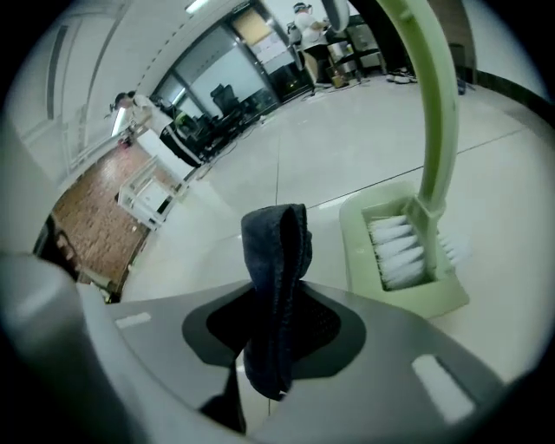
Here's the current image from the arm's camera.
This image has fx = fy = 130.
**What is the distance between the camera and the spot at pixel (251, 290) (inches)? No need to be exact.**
3

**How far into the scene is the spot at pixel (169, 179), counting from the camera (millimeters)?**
3325

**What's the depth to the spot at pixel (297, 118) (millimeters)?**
840

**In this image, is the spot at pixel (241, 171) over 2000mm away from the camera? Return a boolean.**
False

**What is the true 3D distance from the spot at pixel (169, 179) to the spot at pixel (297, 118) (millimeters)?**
4348

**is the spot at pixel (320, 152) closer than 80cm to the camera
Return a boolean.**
True

